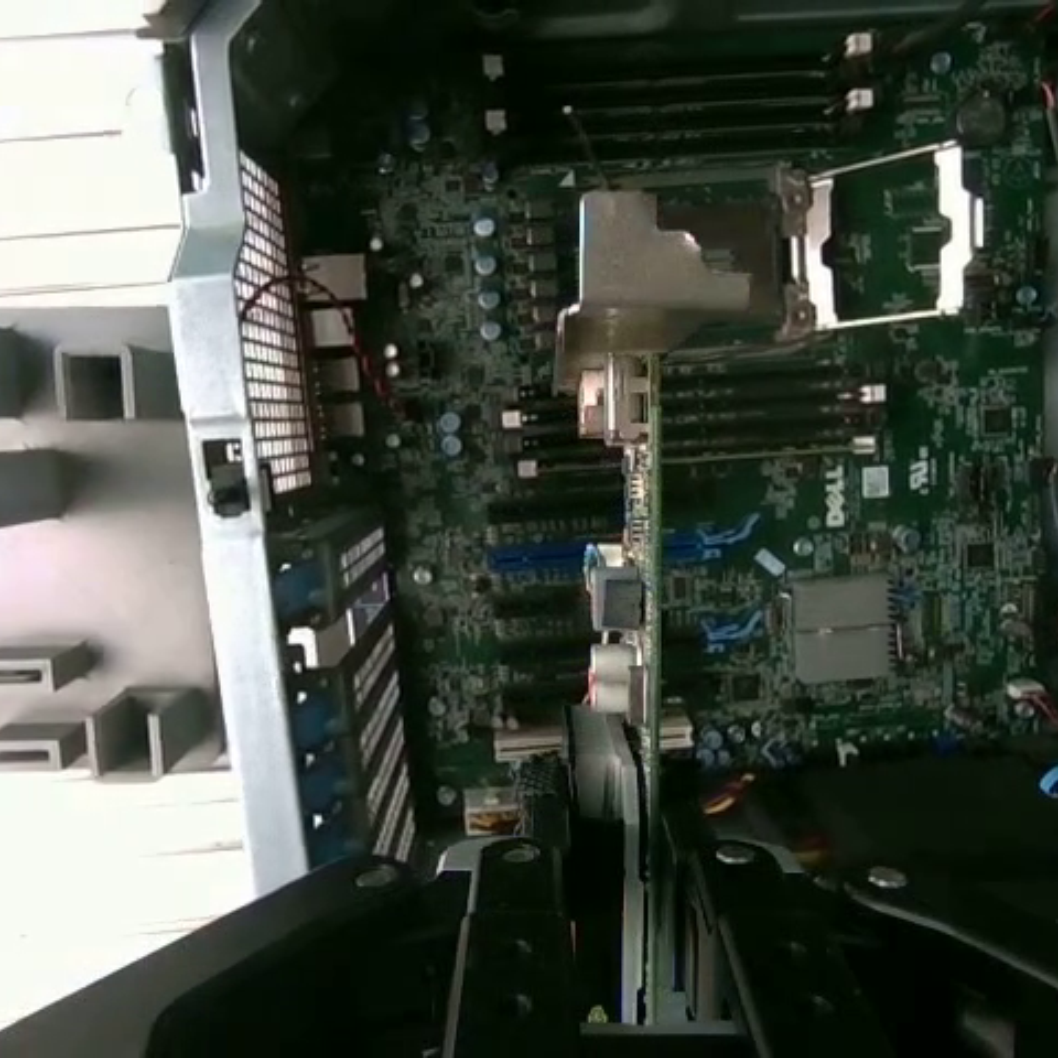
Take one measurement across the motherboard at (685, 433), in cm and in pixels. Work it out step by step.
True span ≈ 29.7 cm
Edge pixels: (664, 56), (705, 765)
Span in the image = √((705 - 664)² + (765 - 56)²) = 710 px
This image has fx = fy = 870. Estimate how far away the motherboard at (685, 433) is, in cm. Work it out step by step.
Distance from the camera = focal length × true span / span in the image = 870 × 29.7 / 710 = 36.4 cm
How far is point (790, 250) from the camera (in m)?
0.355
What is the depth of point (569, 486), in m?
0.369
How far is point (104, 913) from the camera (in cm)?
41.3
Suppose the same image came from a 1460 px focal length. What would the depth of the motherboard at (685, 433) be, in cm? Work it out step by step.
Distance from the camera = focal length × true span / span in the image = 1460 × 29.7 / 710 = 61.1 cm
